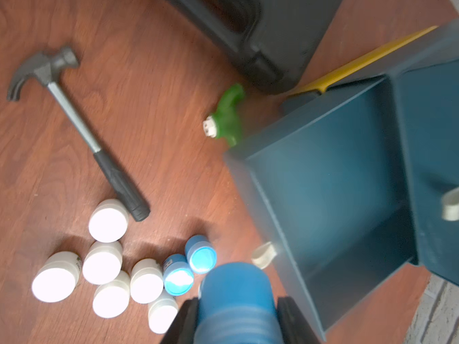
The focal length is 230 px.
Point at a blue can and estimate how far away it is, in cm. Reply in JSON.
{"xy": [200, 252], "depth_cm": 26.8}
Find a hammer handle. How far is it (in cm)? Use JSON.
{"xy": [129, 197], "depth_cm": 24.8}
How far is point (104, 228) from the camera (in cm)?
22.4
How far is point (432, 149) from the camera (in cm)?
17.5
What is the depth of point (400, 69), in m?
0.176
